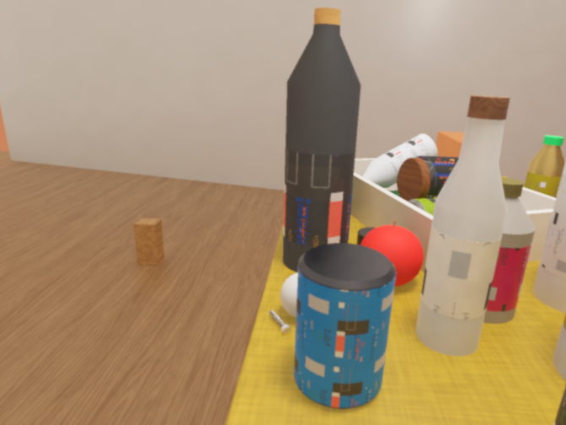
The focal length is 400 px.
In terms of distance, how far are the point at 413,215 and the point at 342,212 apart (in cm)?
11.4

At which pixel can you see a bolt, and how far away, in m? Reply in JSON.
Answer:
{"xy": [284, 327], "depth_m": 0.390}

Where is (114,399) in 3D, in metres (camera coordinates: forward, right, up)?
(1.456, -0.588, -0.655)

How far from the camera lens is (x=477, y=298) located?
1.130 ft

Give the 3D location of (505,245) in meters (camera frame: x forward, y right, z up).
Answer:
(0.383, 0.221, -0.033)

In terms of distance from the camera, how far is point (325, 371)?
11.56 inches

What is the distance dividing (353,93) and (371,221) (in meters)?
0.265

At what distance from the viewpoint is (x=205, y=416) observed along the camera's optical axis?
54.26 inches

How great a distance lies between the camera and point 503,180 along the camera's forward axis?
399 millimetres

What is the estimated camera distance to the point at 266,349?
0.373 metres

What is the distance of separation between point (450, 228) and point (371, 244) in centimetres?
13.8

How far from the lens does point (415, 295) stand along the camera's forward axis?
46.5 centimetres

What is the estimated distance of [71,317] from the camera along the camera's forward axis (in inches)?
75.89

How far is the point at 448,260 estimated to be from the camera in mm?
341

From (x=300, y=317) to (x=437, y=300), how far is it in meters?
0.139

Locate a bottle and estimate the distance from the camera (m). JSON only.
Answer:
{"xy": [392, 160], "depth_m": 0.735}
